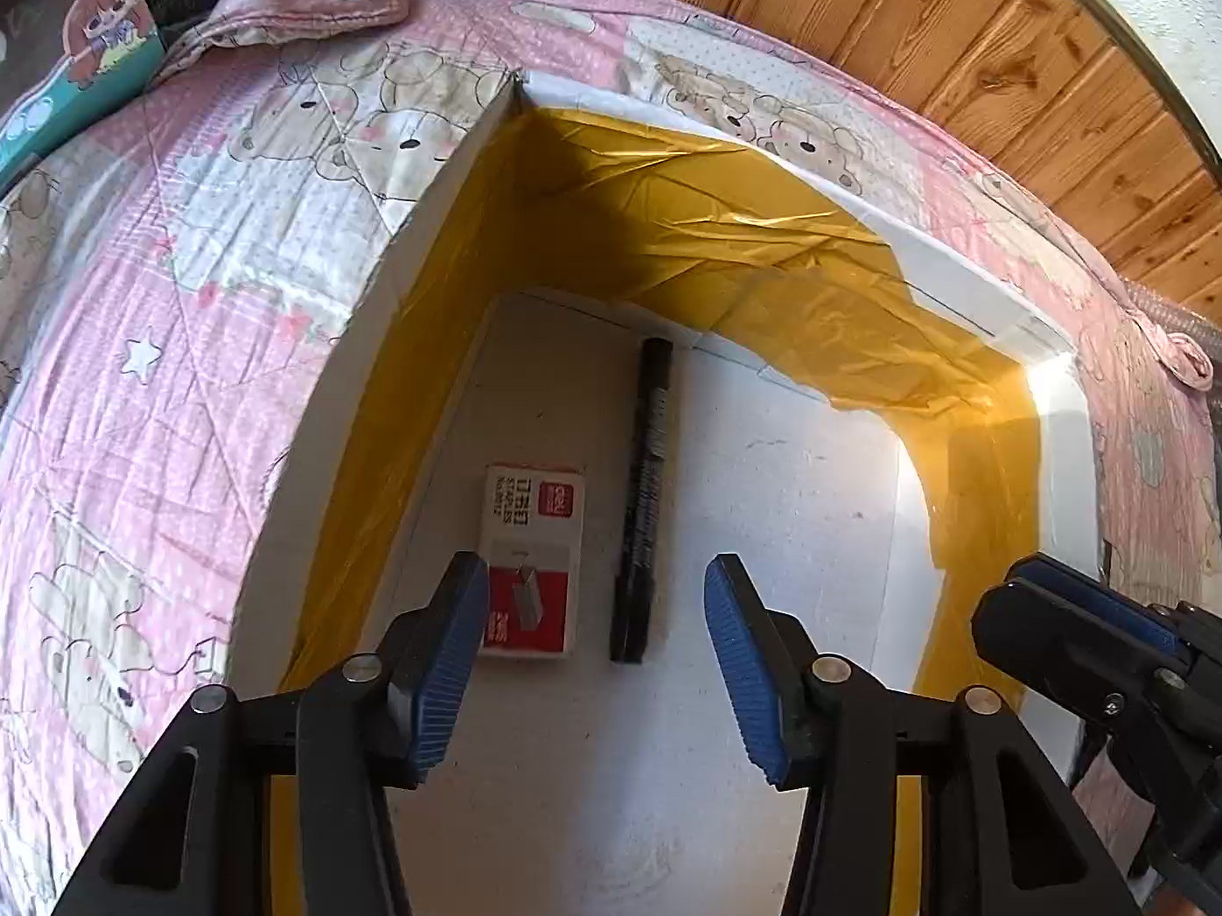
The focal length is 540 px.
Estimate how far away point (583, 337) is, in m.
0.232
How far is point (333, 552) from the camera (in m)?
0.123
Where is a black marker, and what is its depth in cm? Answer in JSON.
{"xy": [656, 356], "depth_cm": 23.1}
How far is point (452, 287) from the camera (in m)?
0.155
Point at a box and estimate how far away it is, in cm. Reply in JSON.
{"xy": [530, 534], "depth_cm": 19.3}
